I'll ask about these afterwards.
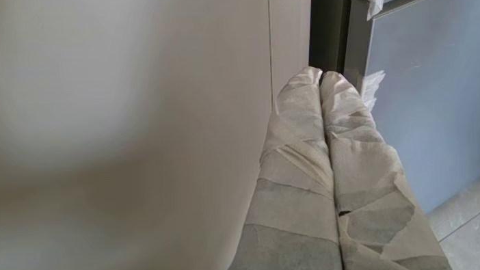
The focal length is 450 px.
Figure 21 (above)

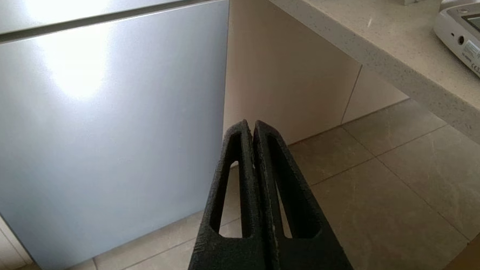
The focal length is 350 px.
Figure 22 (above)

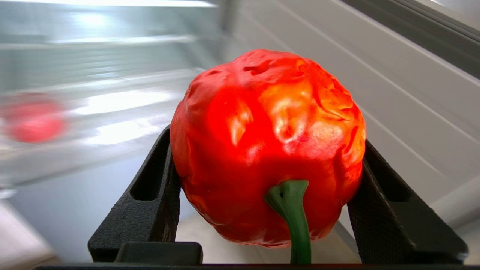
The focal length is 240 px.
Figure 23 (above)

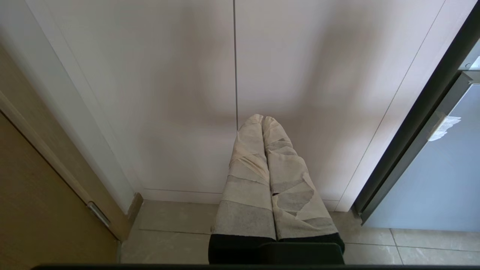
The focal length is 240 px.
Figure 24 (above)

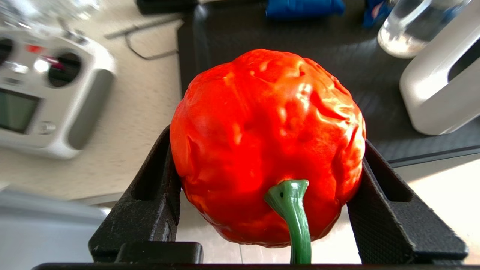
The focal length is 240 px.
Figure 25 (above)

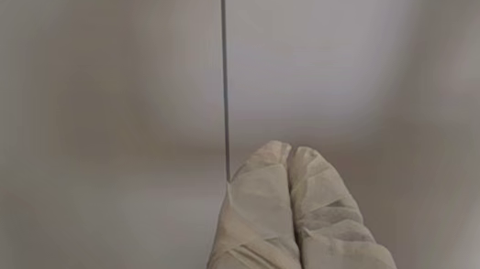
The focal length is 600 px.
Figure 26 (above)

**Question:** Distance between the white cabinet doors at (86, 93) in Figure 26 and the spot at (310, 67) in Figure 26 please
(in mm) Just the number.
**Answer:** 269

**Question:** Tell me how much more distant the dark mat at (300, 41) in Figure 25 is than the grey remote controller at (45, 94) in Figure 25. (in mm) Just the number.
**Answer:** 63

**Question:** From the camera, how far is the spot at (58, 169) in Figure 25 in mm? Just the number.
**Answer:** 311

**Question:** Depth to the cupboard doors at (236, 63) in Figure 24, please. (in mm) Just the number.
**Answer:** 661

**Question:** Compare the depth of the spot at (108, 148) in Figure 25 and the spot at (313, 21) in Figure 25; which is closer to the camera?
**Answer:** spot at (108, 148) in Figure 25

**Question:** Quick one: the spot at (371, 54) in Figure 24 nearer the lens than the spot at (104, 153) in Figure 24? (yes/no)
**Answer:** yes

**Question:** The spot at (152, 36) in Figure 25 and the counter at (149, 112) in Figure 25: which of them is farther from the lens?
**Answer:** spot at (152, 36) in Figure 25

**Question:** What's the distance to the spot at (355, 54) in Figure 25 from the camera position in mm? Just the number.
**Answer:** 361

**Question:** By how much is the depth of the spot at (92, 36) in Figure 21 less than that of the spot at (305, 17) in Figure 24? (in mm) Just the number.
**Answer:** 86

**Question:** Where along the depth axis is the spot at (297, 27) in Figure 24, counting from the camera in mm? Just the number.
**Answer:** 585

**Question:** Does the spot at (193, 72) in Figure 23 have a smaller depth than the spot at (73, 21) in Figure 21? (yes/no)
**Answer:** no

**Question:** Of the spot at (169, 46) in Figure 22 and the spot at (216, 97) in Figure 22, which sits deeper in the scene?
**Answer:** spot at (216, 97) in Figure 22

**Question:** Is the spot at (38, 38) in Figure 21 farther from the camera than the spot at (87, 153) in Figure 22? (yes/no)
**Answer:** no

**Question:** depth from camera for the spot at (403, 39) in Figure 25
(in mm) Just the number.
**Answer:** 356

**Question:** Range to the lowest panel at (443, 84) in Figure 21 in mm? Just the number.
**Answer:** 753

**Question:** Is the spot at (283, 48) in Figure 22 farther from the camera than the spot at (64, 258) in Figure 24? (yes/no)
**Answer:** yes

